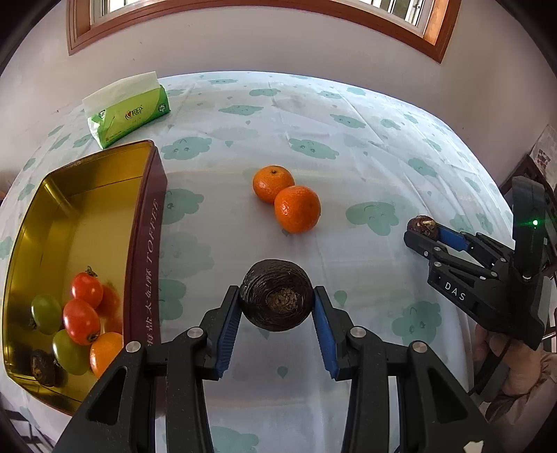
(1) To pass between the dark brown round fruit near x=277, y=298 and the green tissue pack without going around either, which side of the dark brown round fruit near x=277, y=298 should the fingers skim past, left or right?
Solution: Left
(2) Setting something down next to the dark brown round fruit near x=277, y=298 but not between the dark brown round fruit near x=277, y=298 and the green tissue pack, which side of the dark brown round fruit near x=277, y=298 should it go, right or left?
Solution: Right
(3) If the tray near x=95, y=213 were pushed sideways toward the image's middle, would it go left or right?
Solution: Right
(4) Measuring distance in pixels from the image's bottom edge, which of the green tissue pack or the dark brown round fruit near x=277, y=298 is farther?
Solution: The green tissue pack
